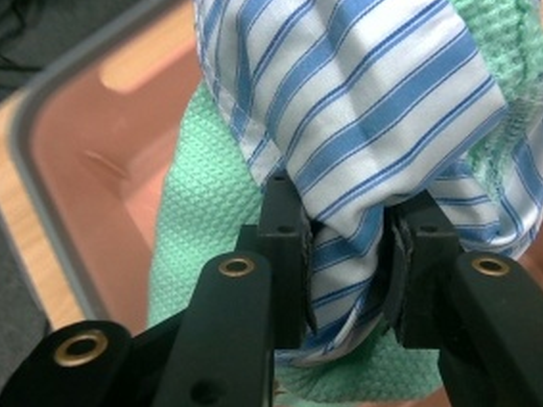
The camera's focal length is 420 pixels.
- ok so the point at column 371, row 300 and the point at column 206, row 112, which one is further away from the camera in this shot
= point at column 206, row 112
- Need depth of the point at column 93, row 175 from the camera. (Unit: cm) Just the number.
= 29.1
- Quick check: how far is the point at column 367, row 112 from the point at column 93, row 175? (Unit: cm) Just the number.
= 25.1
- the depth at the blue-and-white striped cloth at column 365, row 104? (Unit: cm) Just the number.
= 8.1
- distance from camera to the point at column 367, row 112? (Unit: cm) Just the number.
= 8.1
